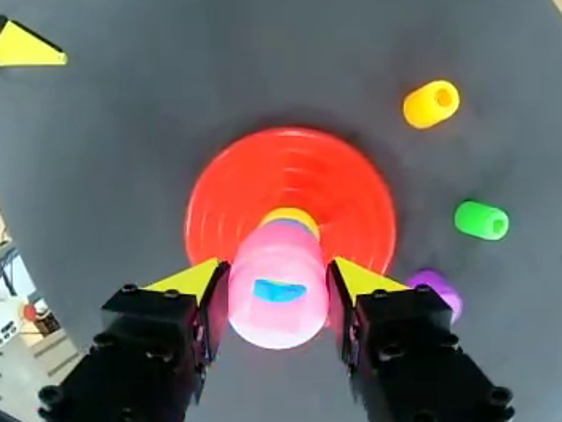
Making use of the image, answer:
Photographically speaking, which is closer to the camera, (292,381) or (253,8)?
(253,8)

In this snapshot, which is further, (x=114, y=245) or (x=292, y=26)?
(x=114, y=245)

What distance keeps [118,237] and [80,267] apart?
0.219ft

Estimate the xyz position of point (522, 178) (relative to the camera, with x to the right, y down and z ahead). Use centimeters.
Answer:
(22.6, -1.9, 25.7)

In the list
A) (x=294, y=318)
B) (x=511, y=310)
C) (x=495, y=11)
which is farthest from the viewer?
(x=511, y=310)

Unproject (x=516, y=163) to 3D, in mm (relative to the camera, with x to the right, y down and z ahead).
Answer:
(218, -33, 256)

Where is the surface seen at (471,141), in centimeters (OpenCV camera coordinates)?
(16.8, -5.4, 25.9)

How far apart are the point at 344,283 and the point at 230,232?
173 mm

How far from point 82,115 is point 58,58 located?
19.4 centimetres

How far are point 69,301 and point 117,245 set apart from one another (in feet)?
0.351

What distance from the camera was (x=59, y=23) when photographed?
0.277m

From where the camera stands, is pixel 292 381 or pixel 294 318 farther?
pixel 292 381

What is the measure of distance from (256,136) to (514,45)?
10.44 inches

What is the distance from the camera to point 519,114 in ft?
0.820

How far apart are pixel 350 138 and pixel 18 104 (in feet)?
1.220

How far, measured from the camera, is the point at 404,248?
0.276 metres

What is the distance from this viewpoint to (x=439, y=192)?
267 mm

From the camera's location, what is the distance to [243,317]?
0.349 ft

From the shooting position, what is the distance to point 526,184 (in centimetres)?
25.8

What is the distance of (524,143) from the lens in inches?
9.96

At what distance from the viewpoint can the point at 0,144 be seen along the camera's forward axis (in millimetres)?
303

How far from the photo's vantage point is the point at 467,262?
0.893 feet

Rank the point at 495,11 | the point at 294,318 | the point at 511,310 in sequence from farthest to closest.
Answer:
the point at 511,310, the point at 495,11, the point at 294,318
